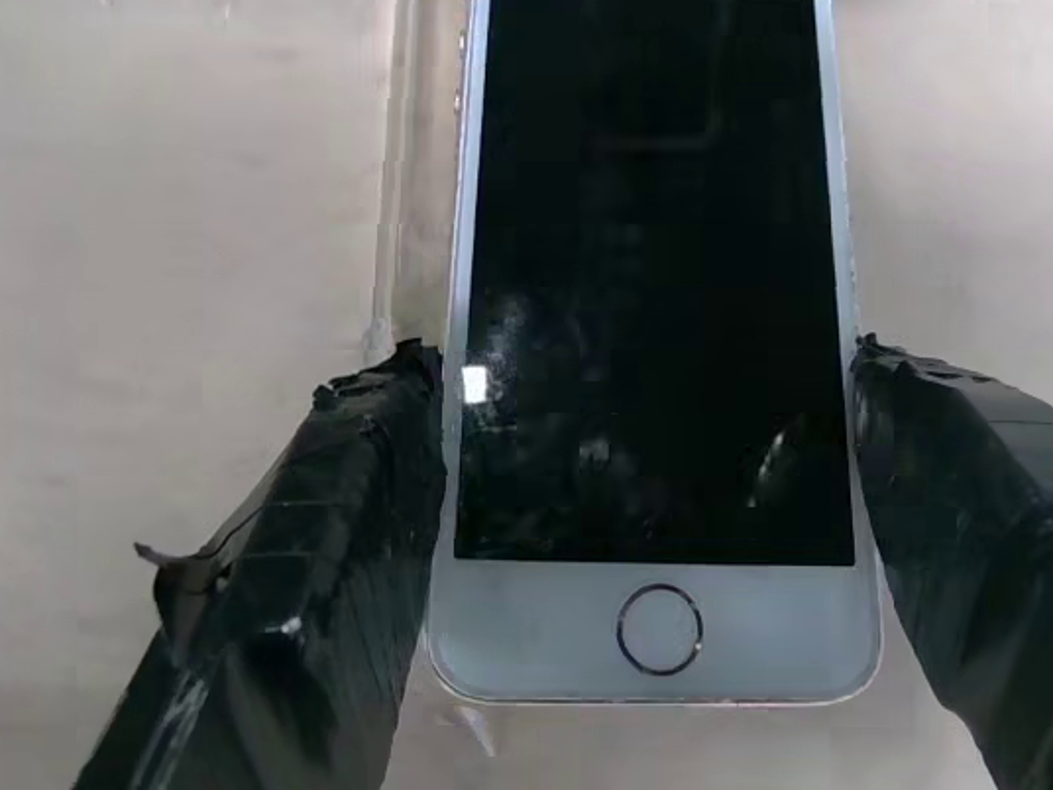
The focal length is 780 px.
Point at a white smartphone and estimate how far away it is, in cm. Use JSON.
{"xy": [653, 270], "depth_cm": 10.4}
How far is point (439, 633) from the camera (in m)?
0.09
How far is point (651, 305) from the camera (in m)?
0.10
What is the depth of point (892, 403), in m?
0.09
